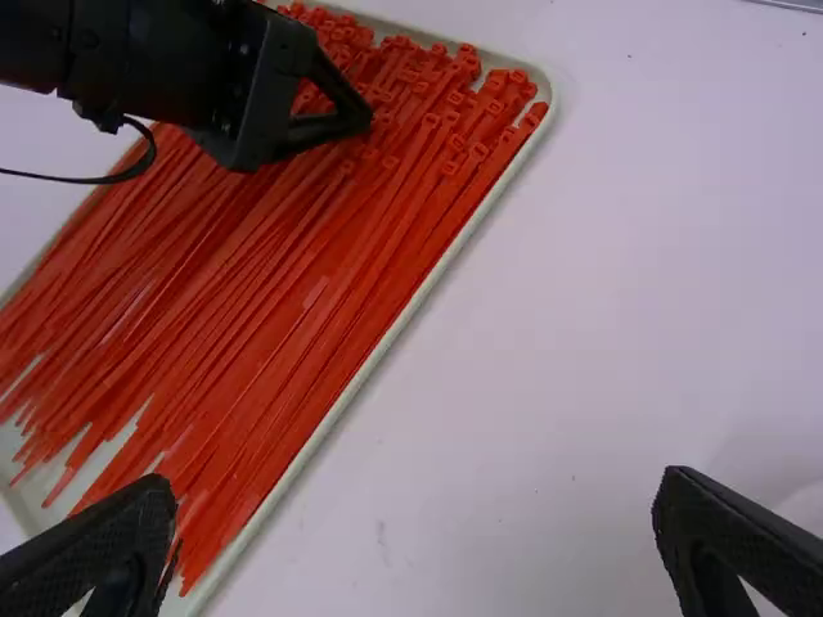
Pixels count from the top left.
Before approaching the white shallow plastic dish at pixel column 23, row 500, how far must I move horizontally and vertically to be lined up? Report lengths in cm.
Answer: Left: 22.6 cm, down: 15.0 cm
how far do the fingers have to go forward to get to the white shallow plastic dish at pixel column 23, row 500
Report lengths in cm.
Answer: About 14.1 cm
